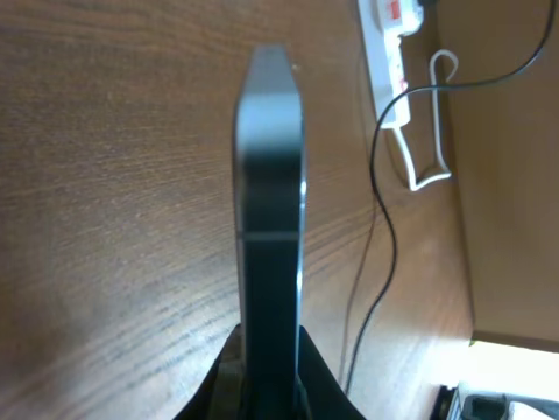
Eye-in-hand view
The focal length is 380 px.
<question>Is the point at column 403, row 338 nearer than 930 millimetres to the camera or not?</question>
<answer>yep</answer>
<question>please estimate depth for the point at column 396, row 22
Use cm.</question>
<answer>41.1 centimetres, roughly.</answer>
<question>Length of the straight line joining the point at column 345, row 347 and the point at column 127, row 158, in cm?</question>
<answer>25.9 centimetres</answer>
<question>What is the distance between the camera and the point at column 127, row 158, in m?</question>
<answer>That's 0.183 metres.</answer>
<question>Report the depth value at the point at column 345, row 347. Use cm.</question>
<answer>34.6 centimetres, roughly.</answer>
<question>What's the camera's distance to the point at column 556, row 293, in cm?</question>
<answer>Its depth is about 78.0 centimetres.</answer>
